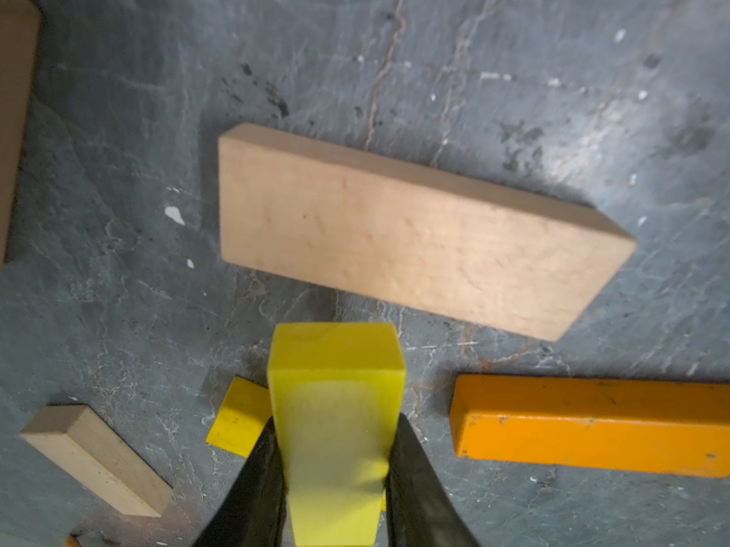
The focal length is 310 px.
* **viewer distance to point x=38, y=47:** 0.06 metres
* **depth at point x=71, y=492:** 0.22 metres
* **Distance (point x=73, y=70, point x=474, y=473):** 0.20 metres
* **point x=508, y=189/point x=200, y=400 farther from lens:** point x=200, y=400
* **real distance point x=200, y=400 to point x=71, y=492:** 0.19 metres
